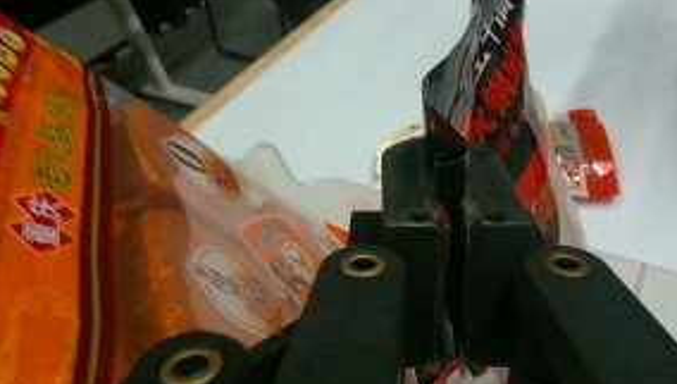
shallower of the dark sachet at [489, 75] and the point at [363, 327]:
The point at [363, 327].
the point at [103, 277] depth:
5 inches.
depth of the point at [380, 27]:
23 inches.
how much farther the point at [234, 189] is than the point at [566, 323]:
6 inches.
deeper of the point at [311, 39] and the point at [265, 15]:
The point at [265, 15].
